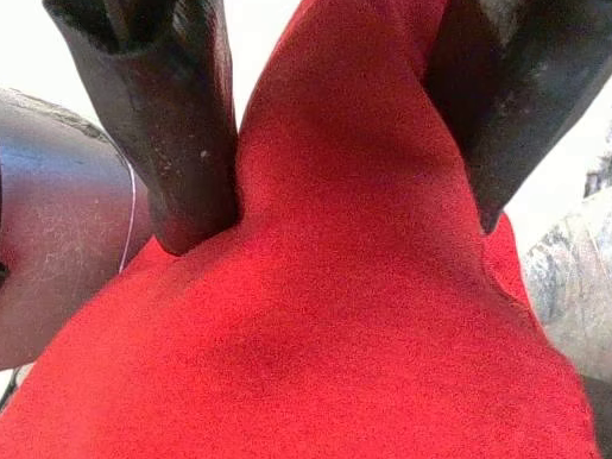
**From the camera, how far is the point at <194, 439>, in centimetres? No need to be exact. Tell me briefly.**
Seen from the camera, the point at <194, 439> lies at a depth of 5 cm.

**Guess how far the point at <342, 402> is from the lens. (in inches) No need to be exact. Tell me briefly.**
Relative to the camera, the point at <342, 402> sits at a depth of 2 in.

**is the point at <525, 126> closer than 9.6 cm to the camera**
Yes.

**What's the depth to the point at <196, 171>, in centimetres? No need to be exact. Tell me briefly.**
From the lens, the point at <196, 171> is about 6 cm away.

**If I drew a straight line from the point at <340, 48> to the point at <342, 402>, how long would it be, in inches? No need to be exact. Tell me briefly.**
Straight-line distance, the point at <340, 48> to the point at <342, 402>: 2 in.

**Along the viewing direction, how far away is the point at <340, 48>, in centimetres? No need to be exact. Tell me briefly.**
Measured from the camera, the point at <340, 48> is 8 cm away.

